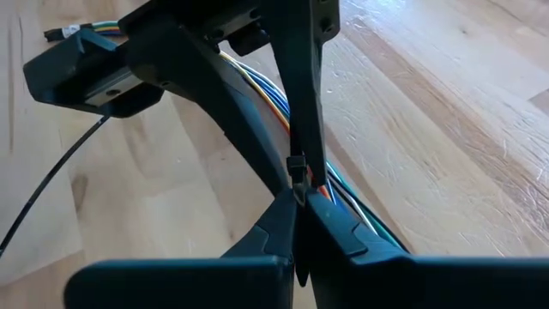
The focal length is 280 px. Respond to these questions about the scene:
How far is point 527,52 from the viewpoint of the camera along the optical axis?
263 millimetres

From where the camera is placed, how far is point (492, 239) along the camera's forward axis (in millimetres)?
176

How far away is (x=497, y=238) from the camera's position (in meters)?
0.18

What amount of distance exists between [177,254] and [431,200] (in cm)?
17.1

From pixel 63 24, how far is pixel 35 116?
0.12 metres

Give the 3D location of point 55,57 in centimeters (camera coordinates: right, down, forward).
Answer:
(-9.1, -4.0, 11.4)

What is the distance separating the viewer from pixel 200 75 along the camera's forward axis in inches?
4.29

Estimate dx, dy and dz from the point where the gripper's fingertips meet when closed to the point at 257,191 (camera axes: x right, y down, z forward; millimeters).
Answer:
(-22, 7, 83)

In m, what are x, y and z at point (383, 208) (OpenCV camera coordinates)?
(0.073, 0.035, 0.186)

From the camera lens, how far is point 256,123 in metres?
0.12

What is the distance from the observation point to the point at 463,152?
20.8 cm

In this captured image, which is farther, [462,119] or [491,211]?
[462,119]

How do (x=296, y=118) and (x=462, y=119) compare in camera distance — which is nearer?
(x=296, y=118)

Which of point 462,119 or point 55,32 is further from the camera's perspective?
point 55,32

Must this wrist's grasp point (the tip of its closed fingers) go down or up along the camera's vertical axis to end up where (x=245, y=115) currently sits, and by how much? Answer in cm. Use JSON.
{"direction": "up", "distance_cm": 3.4}

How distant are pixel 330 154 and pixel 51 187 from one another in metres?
0.20

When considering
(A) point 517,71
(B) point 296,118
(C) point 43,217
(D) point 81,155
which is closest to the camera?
(B) point 296,118

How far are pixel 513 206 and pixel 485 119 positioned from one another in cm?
7.4

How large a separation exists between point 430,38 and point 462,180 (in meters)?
0.16

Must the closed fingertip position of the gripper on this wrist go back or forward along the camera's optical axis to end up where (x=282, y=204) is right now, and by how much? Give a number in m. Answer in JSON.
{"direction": "back", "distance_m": 0.021}

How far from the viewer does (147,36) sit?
0.347 feet

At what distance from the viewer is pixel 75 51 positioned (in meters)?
0.11

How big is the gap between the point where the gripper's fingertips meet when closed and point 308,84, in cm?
4.6

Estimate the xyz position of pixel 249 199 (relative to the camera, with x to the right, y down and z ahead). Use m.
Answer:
(-0.017, 0.030, 0.189)

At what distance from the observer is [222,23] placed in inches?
4.82

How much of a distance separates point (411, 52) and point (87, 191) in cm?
29.6

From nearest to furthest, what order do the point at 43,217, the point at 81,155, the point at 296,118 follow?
the point at 296,118, the point at 43,217, the point at 81,155
